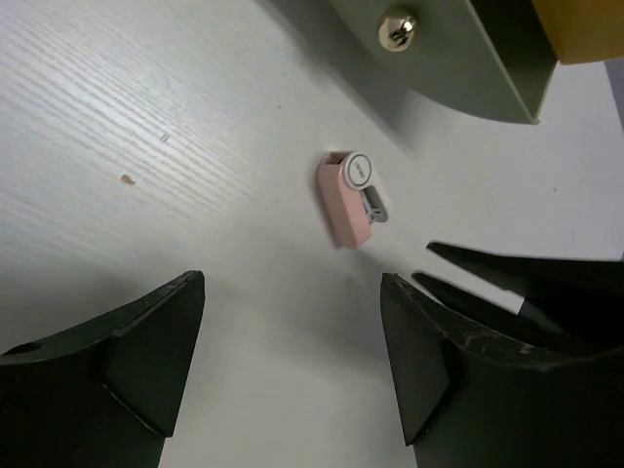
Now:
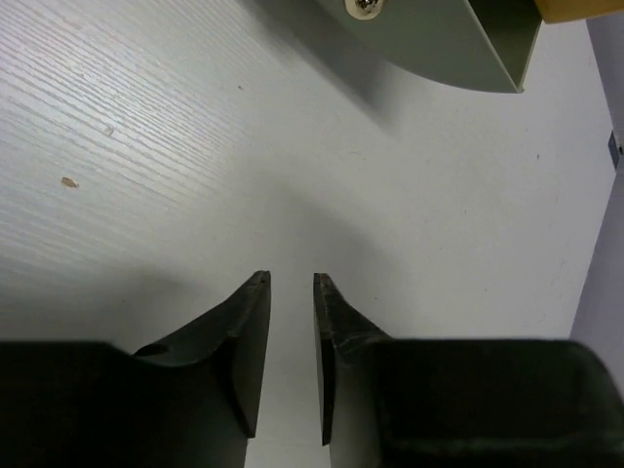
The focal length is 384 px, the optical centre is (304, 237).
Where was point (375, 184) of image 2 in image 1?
[395, 203]
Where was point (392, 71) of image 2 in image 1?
[415, 98]
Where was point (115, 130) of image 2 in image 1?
[170, 137]
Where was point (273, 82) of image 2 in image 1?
[308, 103]
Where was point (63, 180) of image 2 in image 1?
[123, 177]
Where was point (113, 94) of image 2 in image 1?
[172, 105]
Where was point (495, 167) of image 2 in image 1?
[511, 195]
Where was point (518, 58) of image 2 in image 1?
[534, 92]
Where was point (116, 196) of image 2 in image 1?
[165, 195]
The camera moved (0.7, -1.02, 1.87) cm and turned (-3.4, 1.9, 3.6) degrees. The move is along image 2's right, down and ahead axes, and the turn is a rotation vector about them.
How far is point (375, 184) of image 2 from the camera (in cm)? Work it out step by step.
Same point in image 1: (395, 203)
Lens distortion: small
Corrected for the turn = (395, 203) rotated by (3.4, -1.9, -3.6) degrees = (379, 175)
Shift in y = 175 - 184 = -9 px, too small to triangulate
Depth ≈ 29.9 cm
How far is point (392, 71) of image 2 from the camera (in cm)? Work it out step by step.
Same point in image 1: (415, 98)
Lens distortion: small
Corrected for the turn = (415, 98) rotated by (3.4, -1.9, -3.6) degrees = (394, 67)
Shift in y = 67 - 71 = -4 px, too small to triangulate
Depth ≈ 29.1 cm
